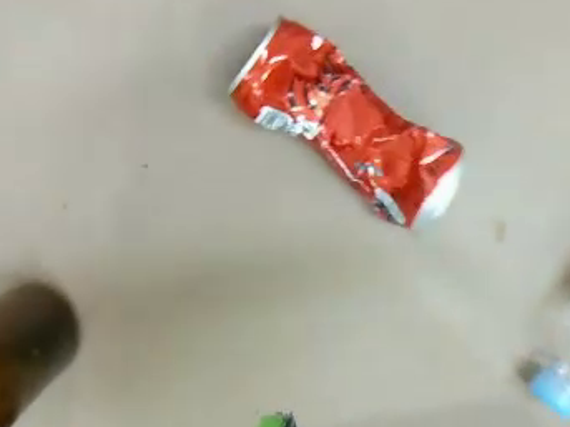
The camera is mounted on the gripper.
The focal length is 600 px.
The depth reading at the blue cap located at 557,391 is 12.3 inches.
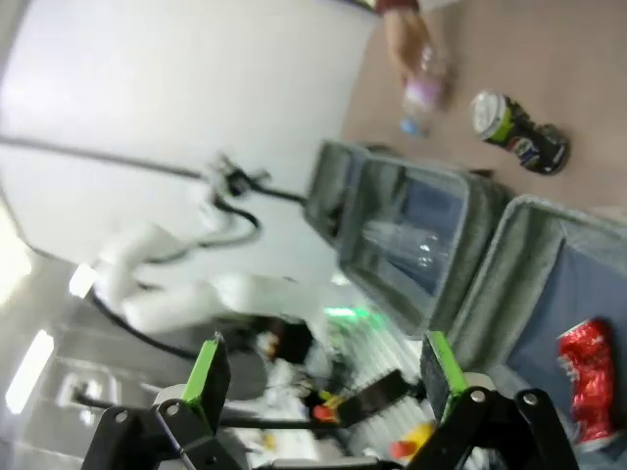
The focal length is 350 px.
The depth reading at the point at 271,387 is 48.0 inches.
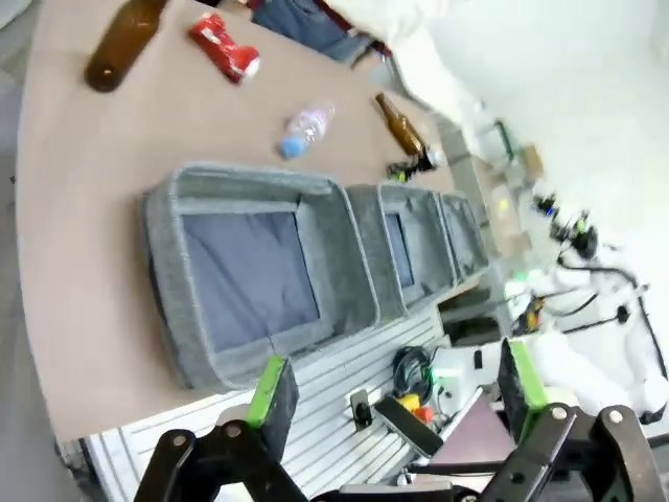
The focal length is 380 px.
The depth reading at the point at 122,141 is 14.9 inches.
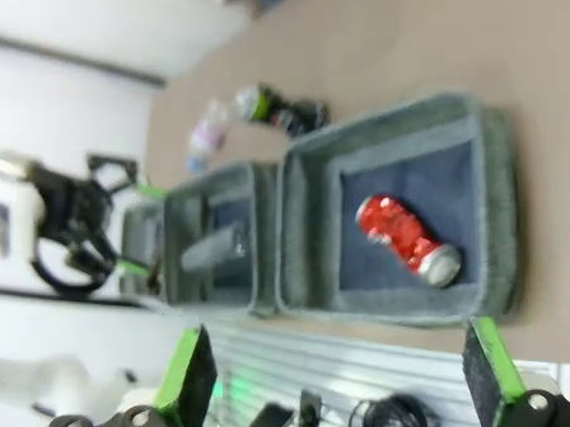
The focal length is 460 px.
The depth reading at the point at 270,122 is 25.2 inches.
